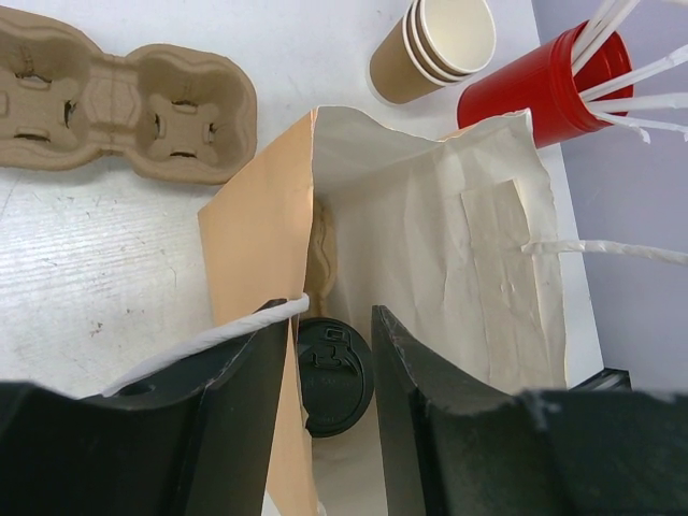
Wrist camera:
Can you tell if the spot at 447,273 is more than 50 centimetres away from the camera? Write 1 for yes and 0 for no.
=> 0
